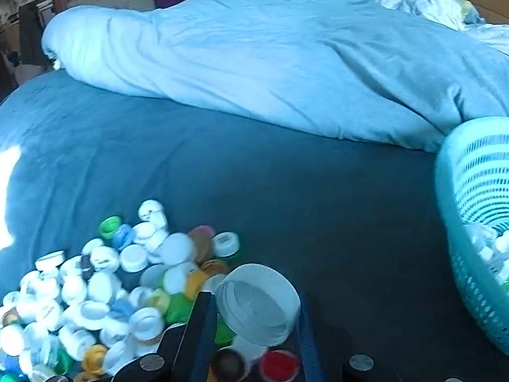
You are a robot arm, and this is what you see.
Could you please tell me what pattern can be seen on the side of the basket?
The basket has rows of small slotted openings.
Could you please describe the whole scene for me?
A pile of plastic caps, mostly white with some green, orange, brown and red ones, lies on a dark blue fabric surface, and a white cap is near the gripper at the bottom. A turquoise basket with some pale items inside stands at the right edge. A light blue bundle of bedding stretches across the back.
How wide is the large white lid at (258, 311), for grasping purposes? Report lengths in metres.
Roughly 0.030m.
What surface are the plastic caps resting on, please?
A dark blue fabric surface
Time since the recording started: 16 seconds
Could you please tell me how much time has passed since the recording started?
16 seconds have passed since the recording started.
